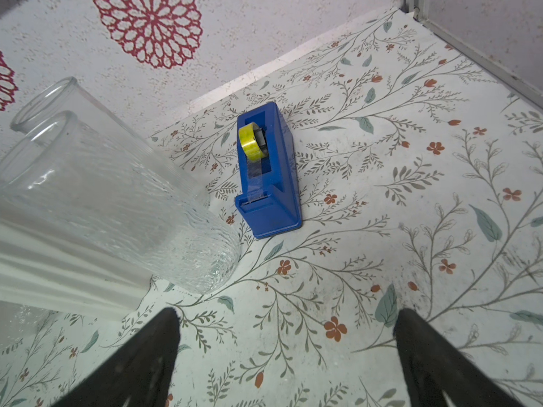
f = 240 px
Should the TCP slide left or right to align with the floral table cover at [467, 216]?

right

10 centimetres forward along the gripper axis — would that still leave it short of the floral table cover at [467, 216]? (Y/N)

Y

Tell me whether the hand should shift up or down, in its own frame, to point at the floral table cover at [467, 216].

down

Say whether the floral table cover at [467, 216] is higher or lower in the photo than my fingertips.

higher

